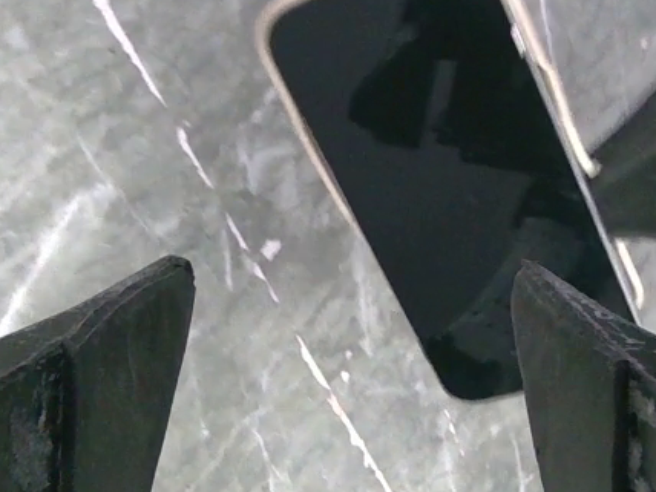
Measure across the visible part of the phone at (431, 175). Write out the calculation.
True size ≈ 7.5 cm
Edges: (349, 216), (566, 110)
Size in the image = √((566 - 349)² + (216 - 110)²) = 242 px
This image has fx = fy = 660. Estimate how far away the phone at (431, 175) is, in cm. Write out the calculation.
Depth = focal length × true size / size in the image = 660 × 7.5 / 242 = 20.5 cm
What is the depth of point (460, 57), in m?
0.188
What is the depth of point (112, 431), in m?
0.104
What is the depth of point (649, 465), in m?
0.074
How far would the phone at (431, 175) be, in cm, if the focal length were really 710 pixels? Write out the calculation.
Depth = focal length × true size / size in the image = 710 × 7.5 / 242 = 22.0 cm
